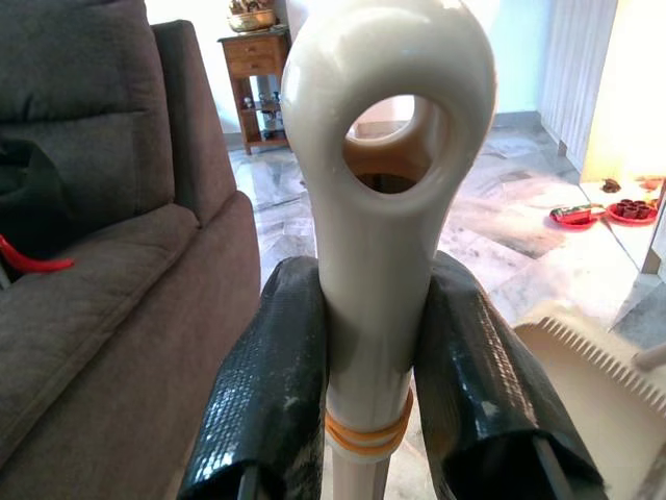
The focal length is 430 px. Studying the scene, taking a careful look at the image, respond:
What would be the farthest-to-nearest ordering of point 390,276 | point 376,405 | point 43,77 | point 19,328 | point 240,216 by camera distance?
point 240,216 → point 43,77 → point 19,328 → point 376,405 → point 390,276

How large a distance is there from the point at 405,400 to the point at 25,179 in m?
0.794

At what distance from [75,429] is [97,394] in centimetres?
4.8

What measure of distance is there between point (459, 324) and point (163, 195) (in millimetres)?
855

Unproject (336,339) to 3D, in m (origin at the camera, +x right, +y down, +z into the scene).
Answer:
(0.000, 0.018, 0.083)

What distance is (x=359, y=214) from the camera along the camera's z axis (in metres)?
0.064

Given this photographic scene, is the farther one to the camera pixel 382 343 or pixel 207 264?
pixel 207 264

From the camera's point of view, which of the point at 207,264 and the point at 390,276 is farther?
the point at 207,264

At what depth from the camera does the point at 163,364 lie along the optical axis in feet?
2.329

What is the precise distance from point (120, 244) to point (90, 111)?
0.270 meters

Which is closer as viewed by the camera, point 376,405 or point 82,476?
point 376,405

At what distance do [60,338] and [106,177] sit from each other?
1.264 ft

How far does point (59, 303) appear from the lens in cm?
56.0

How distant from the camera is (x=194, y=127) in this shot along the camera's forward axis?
0.869m

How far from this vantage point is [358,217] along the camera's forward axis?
0.064 meters

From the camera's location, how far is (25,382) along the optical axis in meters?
0.464

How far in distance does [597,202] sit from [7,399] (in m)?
1.826

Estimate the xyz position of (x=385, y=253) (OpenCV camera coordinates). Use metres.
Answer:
(0.008, 0.001, 0.067)

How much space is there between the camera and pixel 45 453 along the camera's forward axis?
1.563 ft

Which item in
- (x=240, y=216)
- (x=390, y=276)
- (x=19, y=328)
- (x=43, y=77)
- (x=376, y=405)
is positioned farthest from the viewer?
(x=240, y=216)

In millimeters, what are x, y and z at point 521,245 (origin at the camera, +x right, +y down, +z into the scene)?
(647, -9, 1477)

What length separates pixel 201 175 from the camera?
0.884 metres

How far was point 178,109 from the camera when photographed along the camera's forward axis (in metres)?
0.851
